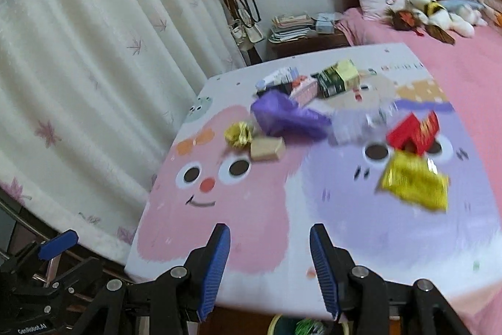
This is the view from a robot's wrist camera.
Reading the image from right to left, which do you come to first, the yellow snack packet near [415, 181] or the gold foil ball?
the yellow snack packet
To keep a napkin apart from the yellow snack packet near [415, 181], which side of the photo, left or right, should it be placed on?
left
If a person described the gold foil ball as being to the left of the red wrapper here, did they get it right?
yes
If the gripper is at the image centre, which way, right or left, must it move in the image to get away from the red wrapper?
left
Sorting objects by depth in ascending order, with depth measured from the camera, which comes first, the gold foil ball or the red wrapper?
the red wrapper
